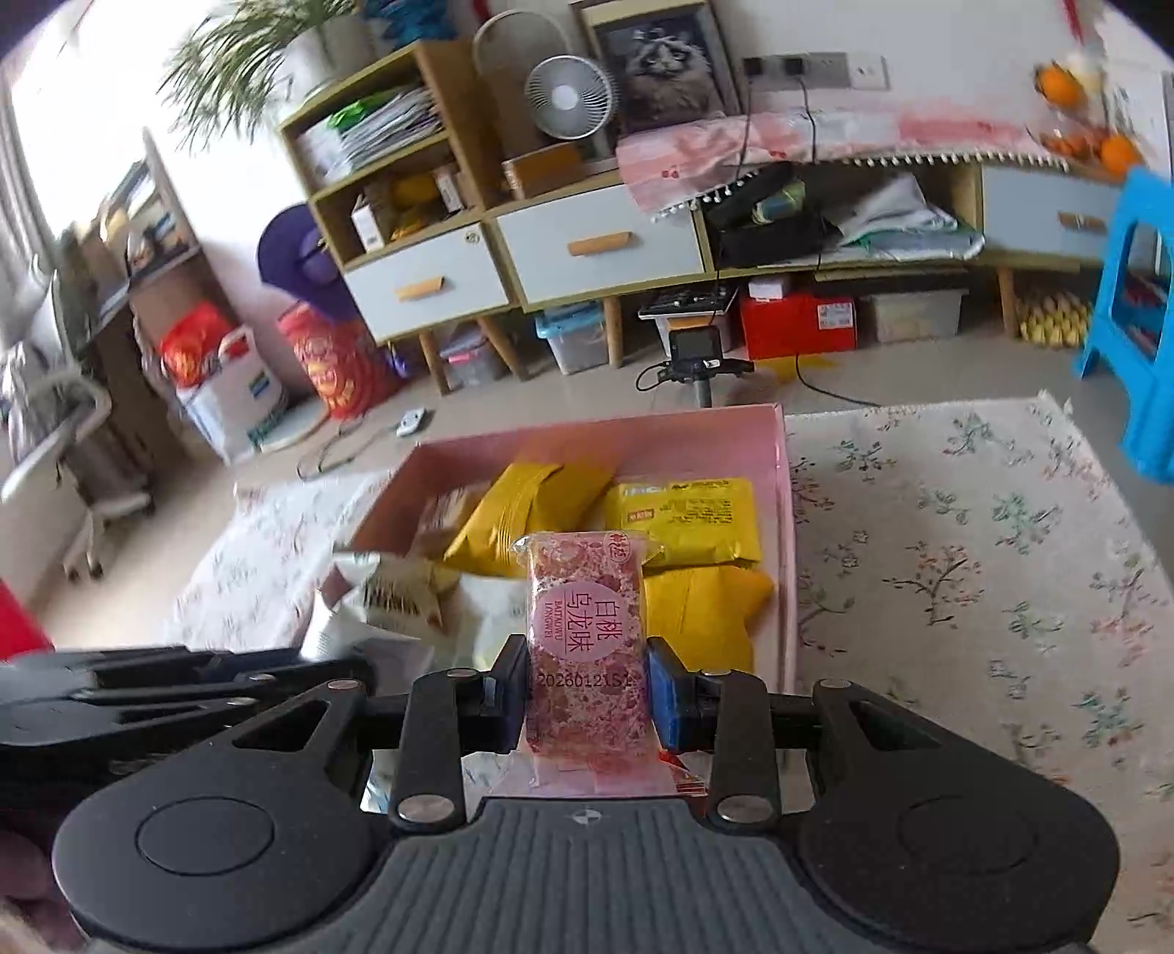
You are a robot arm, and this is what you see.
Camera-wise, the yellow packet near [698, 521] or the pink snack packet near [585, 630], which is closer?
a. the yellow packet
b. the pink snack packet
b. the pink snack packet
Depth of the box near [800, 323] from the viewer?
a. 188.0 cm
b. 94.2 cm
b. 94.2 cm
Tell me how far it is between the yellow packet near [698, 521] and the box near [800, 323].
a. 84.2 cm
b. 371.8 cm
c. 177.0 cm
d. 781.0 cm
a. 84.2 cm
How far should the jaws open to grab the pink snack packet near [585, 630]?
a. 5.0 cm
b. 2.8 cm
b. 2.8 cm
